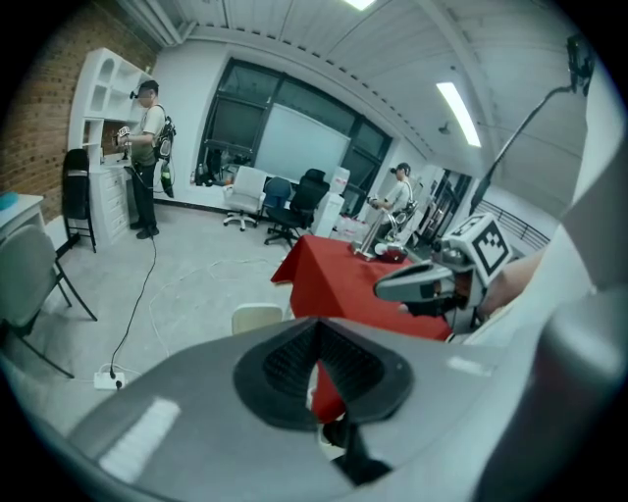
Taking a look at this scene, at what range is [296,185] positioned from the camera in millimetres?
2758

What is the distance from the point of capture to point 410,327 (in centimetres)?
37.0

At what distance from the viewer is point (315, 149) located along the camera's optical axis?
2518mm

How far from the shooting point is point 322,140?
246.8cm

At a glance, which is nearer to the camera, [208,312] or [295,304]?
[295,304]

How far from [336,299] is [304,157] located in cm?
280.9

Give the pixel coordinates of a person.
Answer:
(148,157)

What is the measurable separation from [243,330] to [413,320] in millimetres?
611

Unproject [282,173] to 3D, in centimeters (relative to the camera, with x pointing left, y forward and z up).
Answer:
(61.1, 253.4, 134.3)

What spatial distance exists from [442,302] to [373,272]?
0.44 meters

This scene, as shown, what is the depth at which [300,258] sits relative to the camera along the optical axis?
2.161 ft

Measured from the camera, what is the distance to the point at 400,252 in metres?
0.55

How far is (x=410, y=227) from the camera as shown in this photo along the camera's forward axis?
3.44 m

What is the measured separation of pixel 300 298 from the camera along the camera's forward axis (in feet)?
1.91

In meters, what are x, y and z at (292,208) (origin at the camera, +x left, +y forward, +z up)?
(0.333, 2.154, 0.559)

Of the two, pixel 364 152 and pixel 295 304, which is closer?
pixel 295 304

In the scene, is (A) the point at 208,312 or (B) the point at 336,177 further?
(B) the point at 336,177

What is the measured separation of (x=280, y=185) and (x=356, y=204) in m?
1.98
